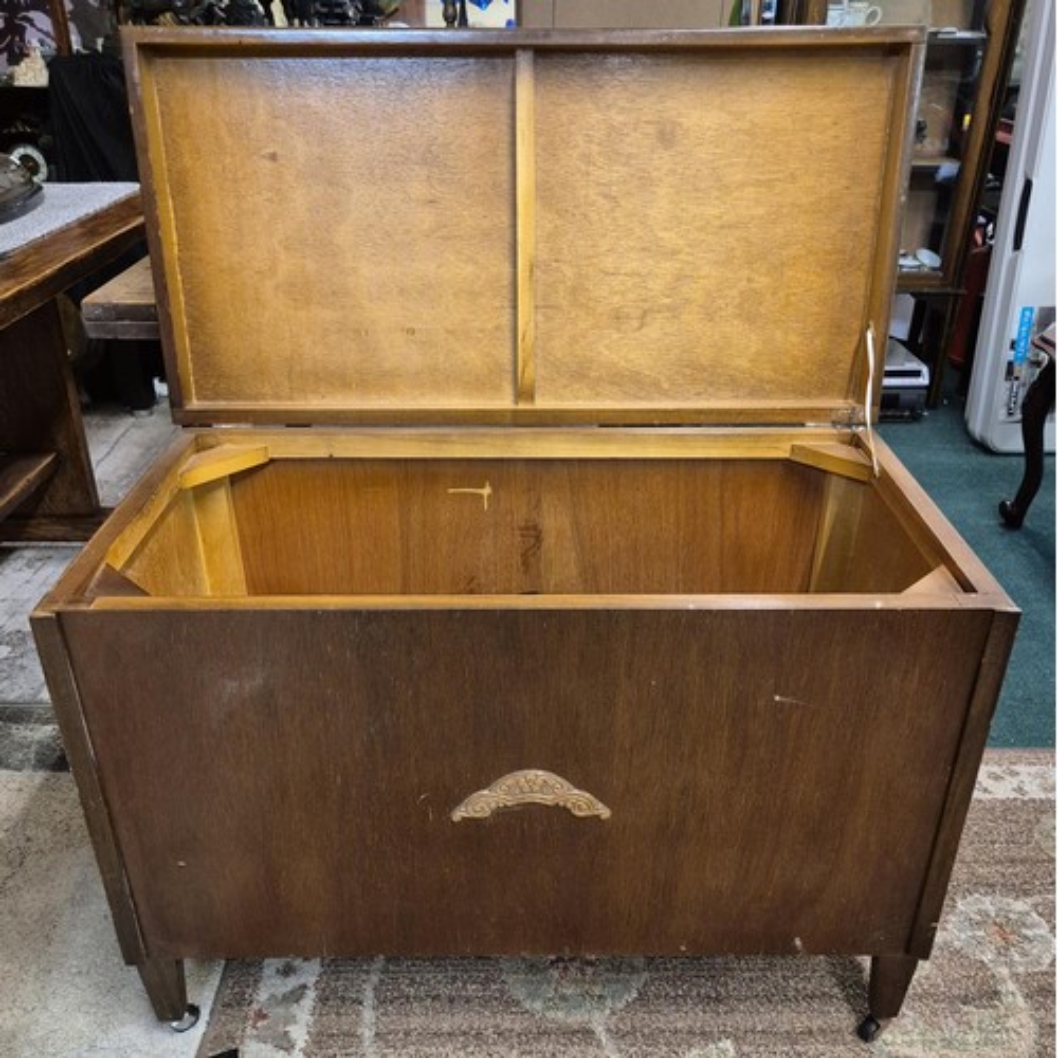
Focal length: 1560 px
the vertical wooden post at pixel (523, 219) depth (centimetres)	171.3
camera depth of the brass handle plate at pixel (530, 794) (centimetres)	149.7
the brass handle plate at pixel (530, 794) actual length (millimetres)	138
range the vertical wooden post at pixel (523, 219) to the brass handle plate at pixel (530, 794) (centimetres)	63.3
